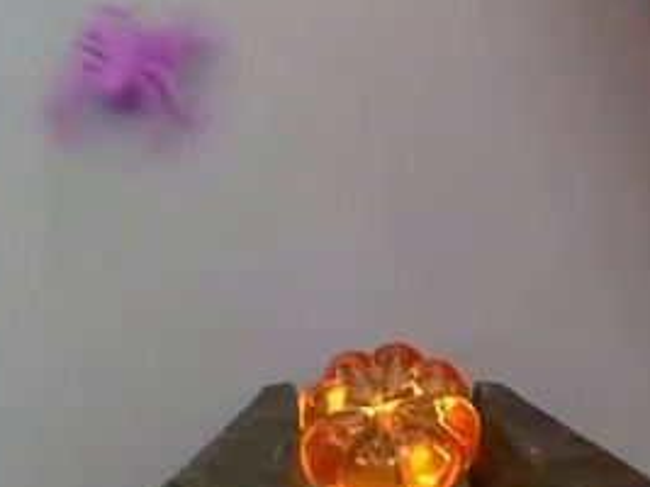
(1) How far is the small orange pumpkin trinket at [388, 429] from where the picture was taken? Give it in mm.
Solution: ~99 mm
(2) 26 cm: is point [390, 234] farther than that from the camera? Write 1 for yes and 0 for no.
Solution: 0
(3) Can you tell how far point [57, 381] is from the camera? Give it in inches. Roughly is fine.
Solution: ~5 in
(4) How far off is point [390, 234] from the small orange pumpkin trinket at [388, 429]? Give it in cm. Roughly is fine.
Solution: ~4 cm
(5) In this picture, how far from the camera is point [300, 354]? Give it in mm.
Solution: ~123 mm
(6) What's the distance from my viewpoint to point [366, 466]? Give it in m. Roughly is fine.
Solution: ~0.10 m
